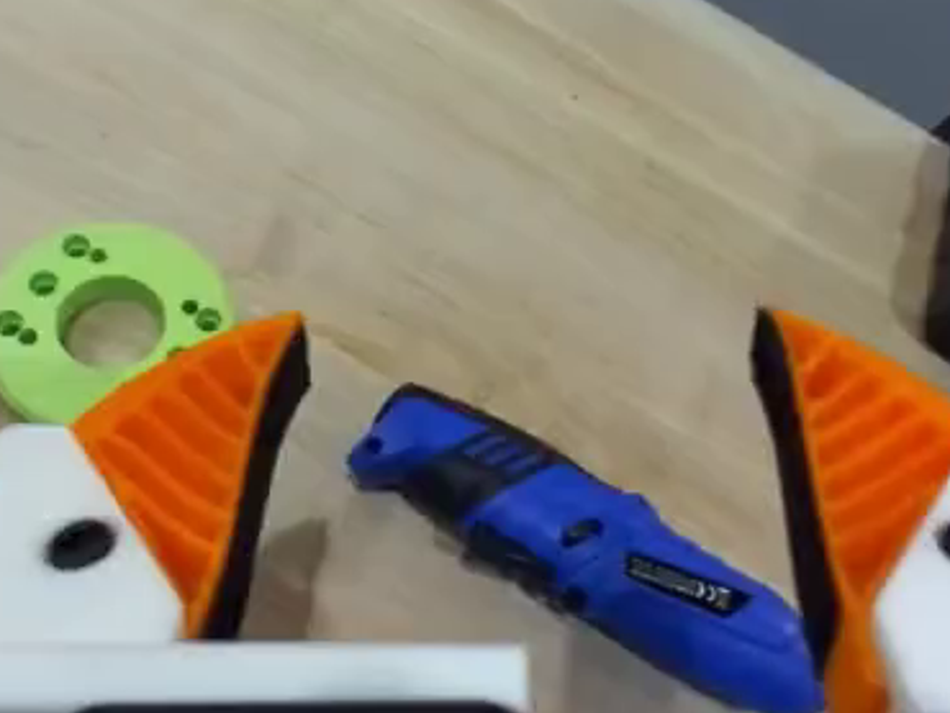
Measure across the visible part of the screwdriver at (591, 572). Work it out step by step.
Physical size ≈ 5.3 cm
Edges: (567, 615), (636, 495)
Size in pixels = √((636 − 567)² + (615 − 495)²) = 138 px
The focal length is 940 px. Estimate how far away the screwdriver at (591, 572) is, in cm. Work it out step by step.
Distance from the camera = focal length × physical size / size in pixels = 940 × 5.3 / 138 = 36.1 cm
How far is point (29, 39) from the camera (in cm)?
41.8
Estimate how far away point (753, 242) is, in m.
0.492
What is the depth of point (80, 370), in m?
0.340
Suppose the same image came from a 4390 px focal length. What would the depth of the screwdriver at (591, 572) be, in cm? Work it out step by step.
Distance from the camera = focal length × physical size / size in pixels = 4390 × 5.3 / 138 = 168.6 cm
